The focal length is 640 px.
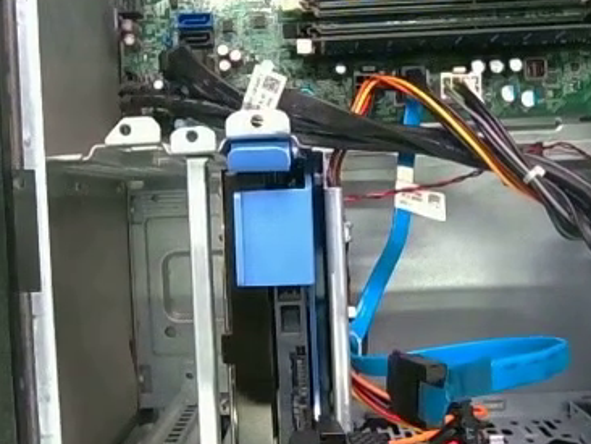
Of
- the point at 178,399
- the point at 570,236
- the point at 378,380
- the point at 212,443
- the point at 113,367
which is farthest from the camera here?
the point at 178,399

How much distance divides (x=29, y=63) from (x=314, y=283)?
0.097m

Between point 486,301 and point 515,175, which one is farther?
point 486,301

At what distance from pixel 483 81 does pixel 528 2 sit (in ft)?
0.140

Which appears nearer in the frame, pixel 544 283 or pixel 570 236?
pixel 570 236

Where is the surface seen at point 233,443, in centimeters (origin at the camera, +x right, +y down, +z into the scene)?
(-1.8, 6.3, 18.3)

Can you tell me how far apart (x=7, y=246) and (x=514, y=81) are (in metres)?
0.244

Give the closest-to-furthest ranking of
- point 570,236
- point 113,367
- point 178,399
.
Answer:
point 570,236 < point 113,367 < point 178,399

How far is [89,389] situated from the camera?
0.251 meters

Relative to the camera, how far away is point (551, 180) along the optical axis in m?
0.260

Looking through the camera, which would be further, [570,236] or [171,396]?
[171,396]

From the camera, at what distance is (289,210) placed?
0.176 metres

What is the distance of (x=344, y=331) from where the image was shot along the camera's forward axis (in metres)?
0.188

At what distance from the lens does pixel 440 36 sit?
0.295 meters

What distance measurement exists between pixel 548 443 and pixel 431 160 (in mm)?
141

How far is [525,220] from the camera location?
1.090ft

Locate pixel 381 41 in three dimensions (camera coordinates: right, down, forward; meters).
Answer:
(0.040, -0.084, 0.297)

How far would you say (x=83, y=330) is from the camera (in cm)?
25.0

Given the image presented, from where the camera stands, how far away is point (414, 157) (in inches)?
10.79

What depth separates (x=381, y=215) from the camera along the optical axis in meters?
0.334

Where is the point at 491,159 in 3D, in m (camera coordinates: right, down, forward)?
(0.079, -0.025, 0.258)

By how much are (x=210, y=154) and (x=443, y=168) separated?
0.144m

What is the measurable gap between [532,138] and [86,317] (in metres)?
0.225
